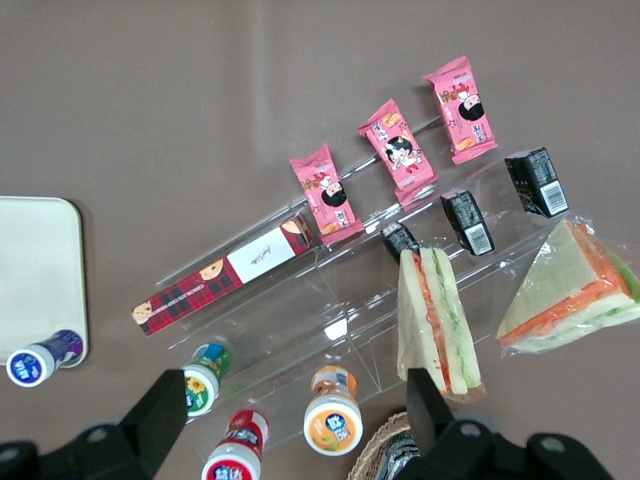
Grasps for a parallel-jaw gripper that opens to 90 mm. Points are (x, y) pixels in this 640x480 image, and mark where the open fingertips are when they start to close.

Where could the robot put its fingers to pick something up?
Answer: [[426, 128], [488, 108]]

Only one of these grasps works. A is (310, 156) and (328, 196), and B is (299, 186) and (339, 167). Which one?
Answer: B

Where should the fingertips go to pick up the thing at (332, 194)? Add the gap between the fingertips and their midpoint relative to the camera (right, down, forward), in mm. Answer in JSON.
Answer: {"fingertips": [[298, 192], [344, 171]], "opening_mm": 68, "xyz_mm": [-4, -78, 520]}

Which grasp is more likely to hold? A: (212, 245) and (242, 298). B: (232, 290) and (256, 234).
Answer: A

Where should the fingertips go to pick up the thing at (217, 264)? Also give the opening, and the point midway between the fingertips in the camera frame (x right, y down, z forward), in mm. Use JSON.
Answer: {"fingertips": [[212, 251], [237, 294]], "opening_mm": 64, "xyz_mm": [-127, 42, 495]}

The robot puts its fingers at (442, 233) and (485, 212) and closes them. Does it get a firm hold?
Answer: Yes

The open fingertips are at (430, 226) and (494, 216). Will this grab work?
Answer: Yes

